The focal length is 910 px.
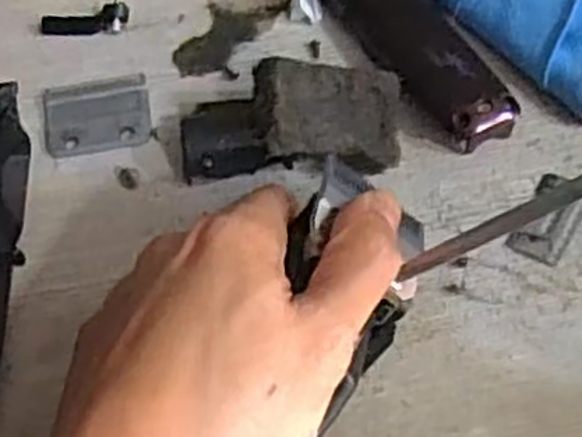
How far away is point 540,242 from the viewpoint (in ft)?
1.176

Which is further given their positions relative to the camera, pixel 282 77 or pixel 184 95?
pixel 184 95

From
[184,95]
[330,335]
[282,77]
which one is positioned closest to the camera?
[330,335]

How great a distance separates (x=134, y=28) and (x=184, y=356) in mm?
227

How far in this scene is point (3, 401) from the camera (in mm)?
339

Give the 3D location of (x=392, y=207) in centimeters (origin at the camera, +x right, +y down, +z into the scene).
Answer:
(3.4, -0.4, 30.6)

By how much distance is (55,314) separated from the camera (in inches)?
14.05

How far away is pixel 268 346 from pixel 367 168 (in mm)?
132

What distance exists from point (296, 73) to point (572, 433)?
0.578ft

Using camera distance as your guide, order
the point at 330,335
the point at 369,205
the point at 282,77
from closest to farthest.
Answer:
the point at 330,335, the point at 369,205, the point at 282,77

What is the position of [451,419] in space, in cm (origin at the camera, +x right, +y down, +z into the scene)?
(5.7, 7.1, 32.4)

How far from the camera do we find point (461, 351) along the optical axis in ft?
1.106

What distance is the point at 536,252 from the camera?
1.168 ft

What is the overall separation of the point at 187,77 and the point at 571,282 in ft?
0.635

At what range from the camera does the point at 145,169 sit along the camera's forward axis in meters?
0.394

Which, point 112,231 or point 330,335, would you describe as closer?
point 330,335

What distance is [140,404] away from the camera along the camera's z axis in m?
0.248

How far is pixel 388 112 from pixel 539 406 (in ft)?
0.445

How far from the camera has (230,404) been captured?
0.249 m

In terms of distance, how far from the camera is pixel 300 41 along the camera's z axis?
426mm

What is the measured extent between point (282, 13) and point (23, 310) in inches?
7.33

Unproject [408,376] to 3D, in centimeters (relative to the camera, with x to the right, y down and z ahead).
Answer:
(4.3, 5.8, 33.4)

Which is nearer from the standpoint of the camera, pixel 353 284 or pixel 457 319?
pixel 353 284
